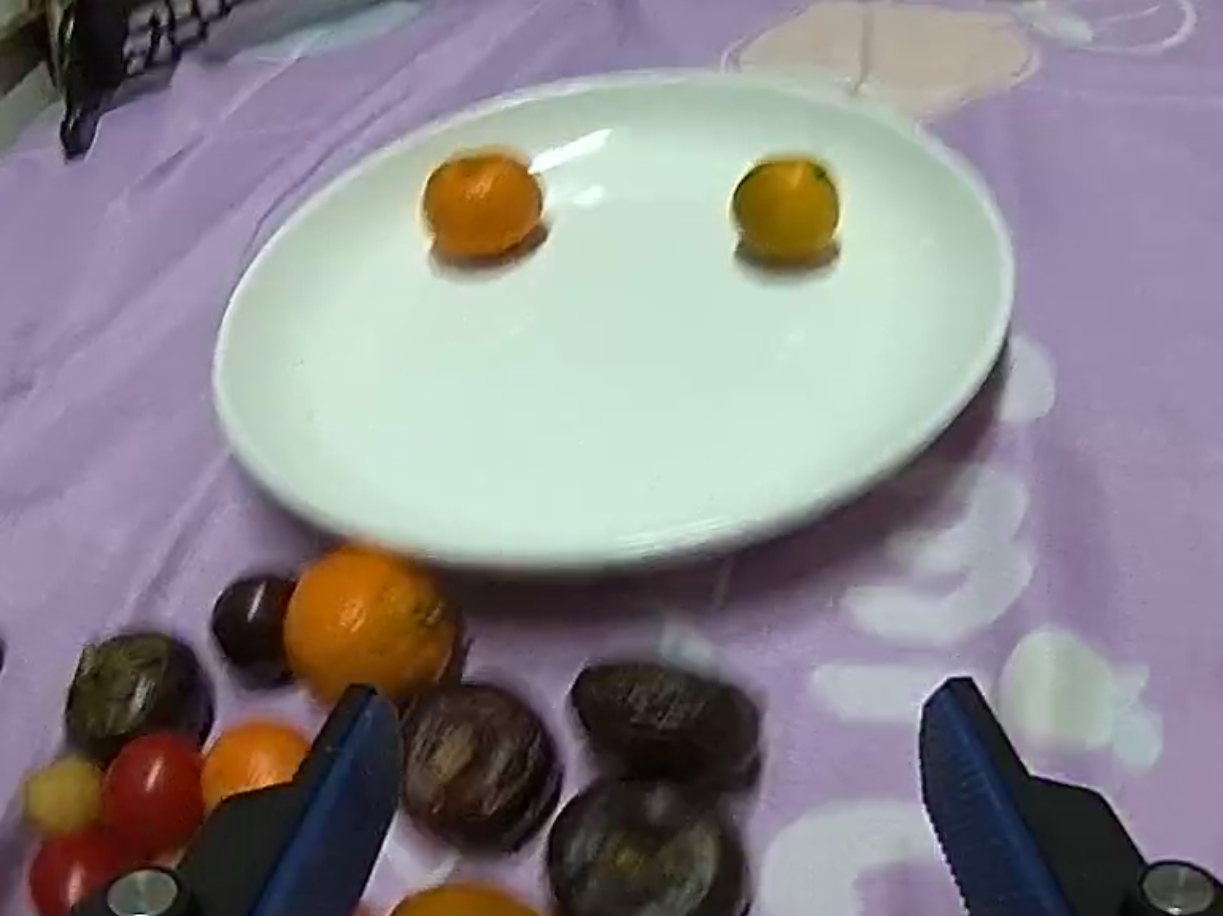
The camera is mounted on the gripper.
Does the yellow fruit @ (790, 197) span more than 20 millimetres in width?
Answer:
yes
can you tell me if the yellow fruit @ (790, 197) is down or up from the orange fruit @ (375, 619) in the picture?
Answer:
up
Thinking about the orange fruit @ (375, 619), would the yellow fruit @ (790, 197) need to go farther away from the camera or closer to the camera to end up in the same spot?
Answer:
closer
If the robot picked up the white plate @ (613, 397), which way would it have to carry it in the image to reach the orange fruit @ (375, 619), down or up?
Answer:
down
